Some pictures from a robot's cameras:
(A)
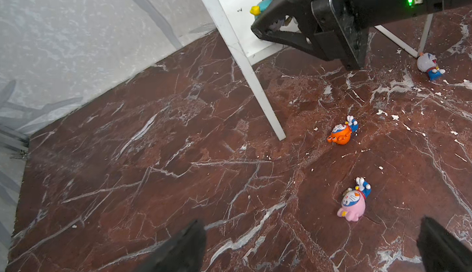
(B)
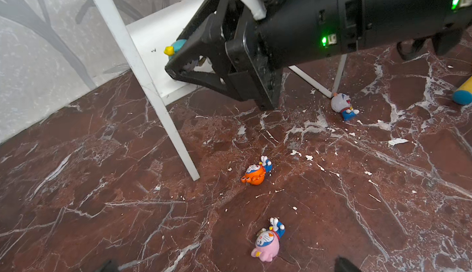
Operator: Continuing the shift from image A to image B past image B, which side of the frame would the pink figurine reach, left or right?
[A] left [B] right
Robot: A
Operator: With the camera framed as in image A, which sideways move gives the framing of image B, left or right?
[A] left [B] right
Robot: B
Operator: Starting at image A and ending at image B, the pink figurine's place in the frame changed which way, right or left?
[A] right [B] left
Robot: B
